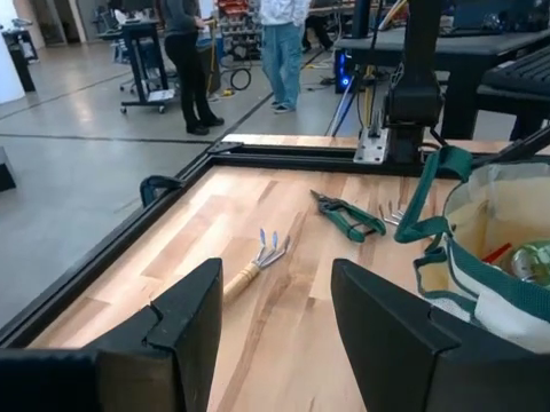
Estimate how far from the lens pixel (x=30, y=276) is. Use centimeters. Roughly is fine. 184 centimeters
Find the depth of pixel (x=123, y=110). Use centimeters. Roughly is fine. 443 centimeters
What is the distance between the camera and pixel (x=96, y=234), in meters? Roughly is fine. 2.15 meters
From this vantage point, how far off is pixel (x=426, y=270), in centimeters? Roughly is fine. 32 centimeters
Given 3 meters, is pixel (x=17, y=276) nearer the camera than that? Yes
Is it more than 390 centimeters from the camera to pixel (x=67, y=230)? No
